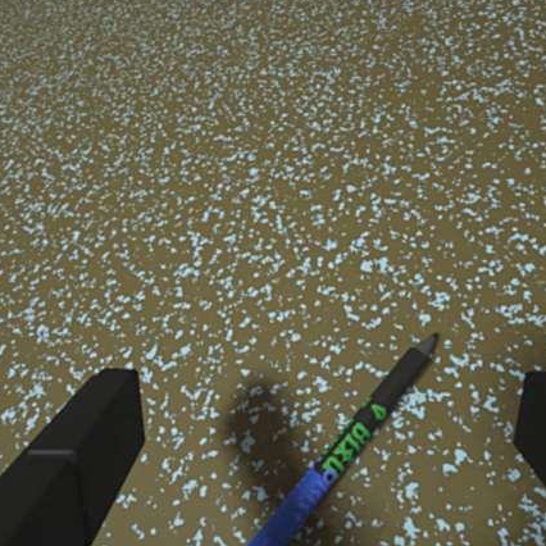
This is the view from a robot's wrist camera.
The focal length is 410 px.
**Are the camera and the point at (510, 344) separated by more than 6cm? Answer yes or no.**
Yes.

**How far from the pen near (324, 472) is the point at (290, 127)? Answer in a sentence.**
A straight line from the point at (290, 127) to the pen near (324, 472) would be 19.1cm long.

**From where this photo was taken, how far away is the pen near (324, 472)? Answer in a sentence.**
Along the camera's viewing axis, the pen near (324, 472) is 12.1cm out.

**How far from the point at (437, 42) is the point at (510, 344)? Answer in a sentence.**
The direct distance between the point at (510, 344) and the point at (437, 42) works out to 22.0cm.

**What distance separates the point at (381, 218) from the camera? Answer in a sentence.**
Measured from the camera, the point at (381, 218) is 18.5cm away.

